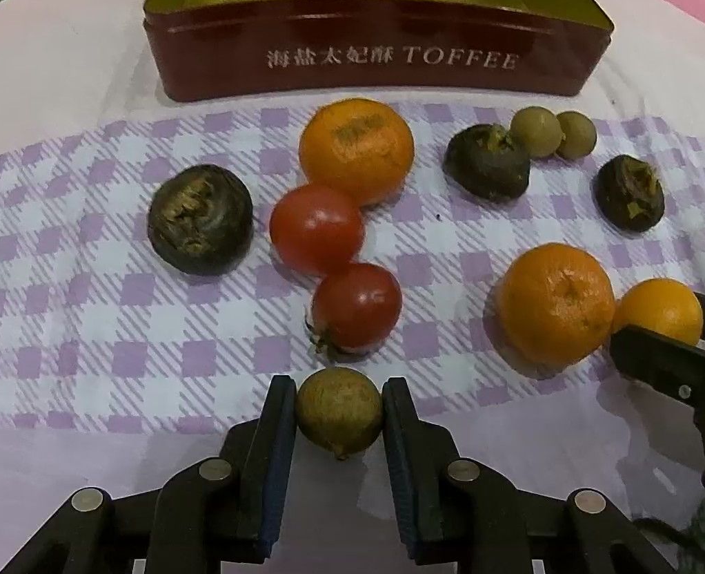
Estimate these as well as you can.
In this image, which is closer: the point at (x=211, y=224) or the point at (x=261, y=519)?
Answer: The point at (x=261, y=519)
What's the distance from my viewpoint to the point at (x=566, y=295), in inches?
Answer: 4.8 in
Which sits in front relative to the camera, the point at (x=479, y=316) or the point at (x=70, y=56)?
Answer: The point at (x=479, y=316)
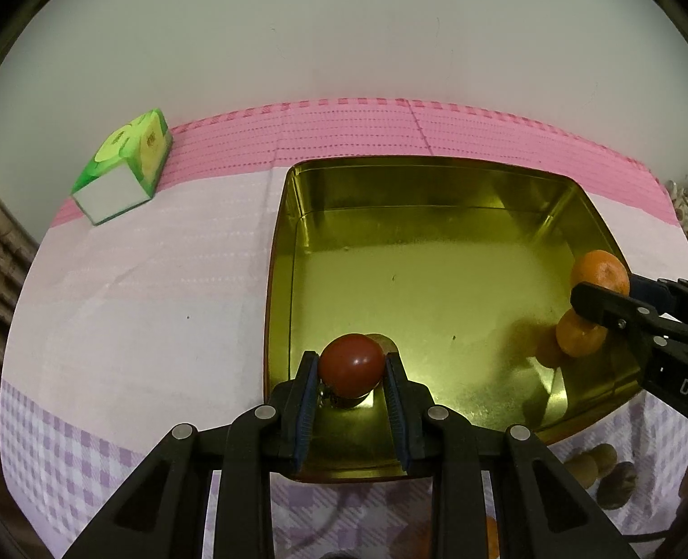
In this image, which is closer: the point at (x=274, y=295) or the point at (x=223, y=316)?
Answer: The point at (x=274, y=295)
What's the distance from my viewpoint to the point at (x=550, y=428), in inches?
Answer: 4.5 in
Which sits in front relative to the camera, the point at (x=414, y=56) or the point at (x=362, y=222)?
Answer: The point at (x=362, y=222)
